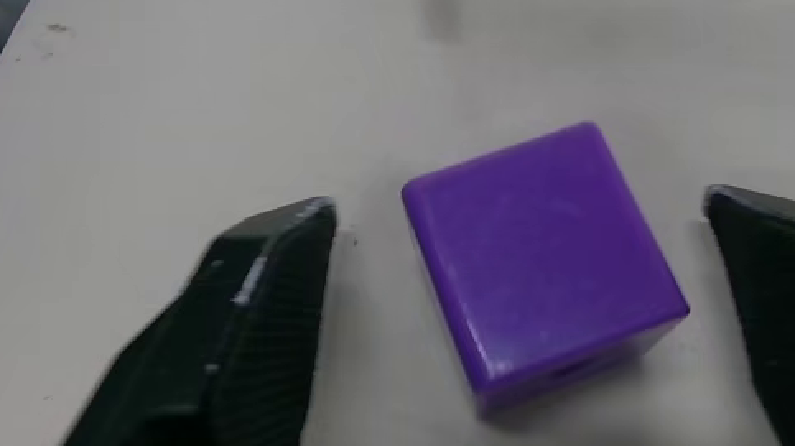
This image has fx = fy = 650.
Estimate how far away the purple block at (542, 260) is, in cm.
8.3
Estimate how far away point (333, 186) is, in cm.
10.8
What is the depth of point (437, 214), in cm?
8.3
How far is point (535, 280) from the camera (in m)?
0.079
